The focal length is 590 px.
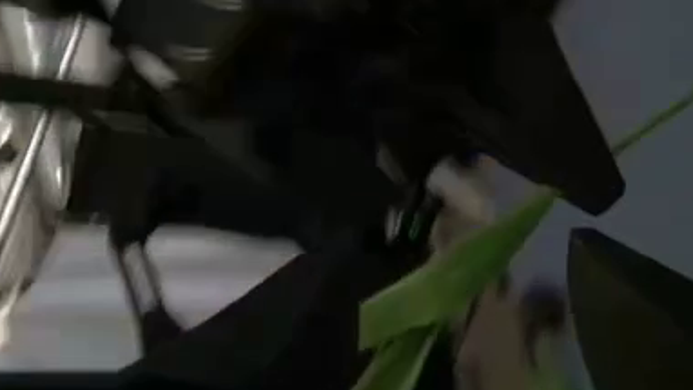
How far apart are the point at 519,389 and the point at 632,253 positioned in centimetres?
53.4

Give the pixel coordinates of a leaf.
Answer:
(445, 280)

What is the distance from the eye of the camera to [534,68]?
0.178m

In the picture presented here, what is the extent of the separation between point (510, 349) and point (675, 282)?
55.6cm

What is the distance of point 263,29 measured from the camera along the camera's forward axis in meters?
0.183

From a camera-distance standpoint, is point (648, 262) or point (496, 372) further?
point (496, 372)

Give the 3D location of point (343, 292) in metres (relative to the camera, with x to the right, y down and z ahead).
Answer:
(0.000, 0.014, 0.088)

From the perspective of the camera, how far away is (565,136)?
17.5 centimetres

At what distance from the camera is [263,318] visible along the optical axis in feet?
0.236

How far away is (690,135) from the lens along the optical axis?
1.248 feet

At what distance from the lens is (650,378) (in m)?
0.073

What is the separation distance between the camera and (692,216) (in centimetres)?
37.6

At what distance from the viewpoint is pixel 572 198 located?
0.579 ft

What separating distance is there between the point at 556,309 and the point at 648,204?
0.147 m

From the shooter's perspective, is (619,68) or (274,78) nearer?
(274,78)

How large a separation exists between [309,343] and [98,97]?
1.969 feet

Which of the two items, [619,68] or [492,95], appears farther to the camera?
[619,68]

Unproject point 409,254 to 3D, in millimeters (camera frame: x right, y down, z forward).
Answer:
(94, 86, 867)
